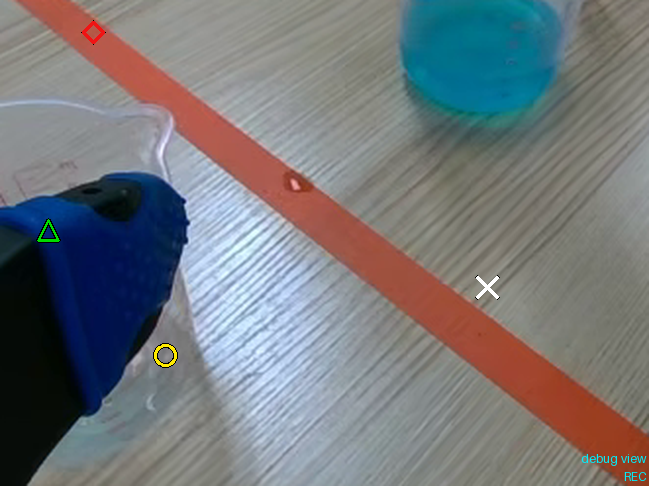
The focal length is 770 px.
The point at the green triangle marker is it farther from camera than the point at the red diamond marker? nope
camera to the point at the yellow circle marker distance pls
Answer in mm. 256
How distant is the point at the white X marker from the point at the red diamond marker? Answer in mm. 239
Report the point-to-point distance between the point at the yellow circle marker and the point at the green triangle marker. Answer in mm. 171
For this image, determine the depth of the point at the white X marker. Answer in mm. 293
